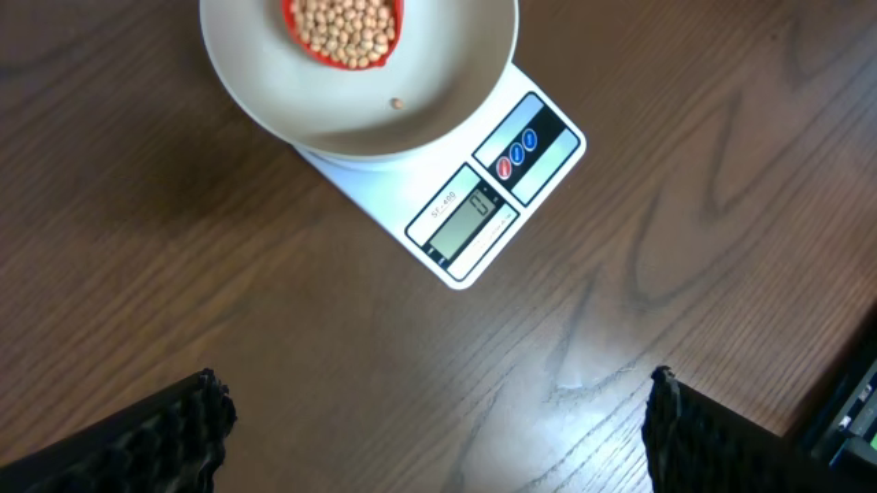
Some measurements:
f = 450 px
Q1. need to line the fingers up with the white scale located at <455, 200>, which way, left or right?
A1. right

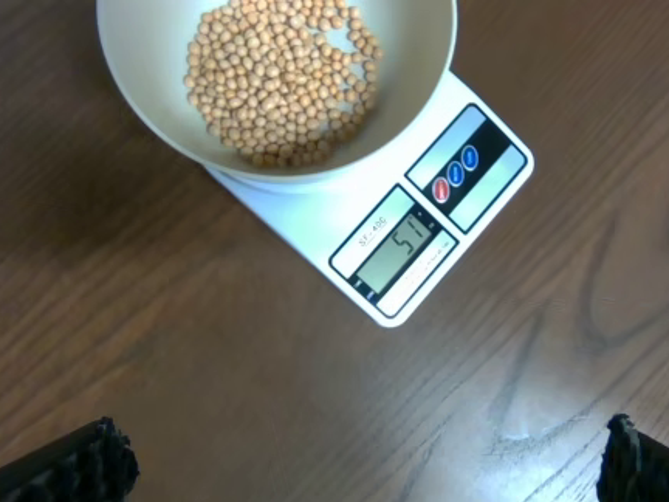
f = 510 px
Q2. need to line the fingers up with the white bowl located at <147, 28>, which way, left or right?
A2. left

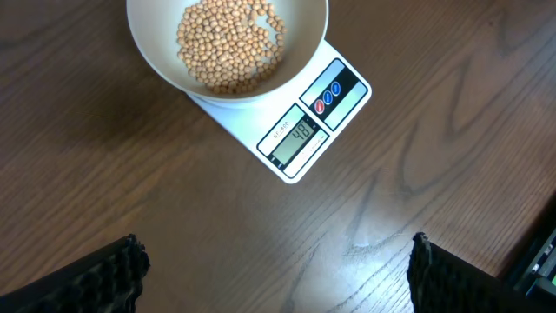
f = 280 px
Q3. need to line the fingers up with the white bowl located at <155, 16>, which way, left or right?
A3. left

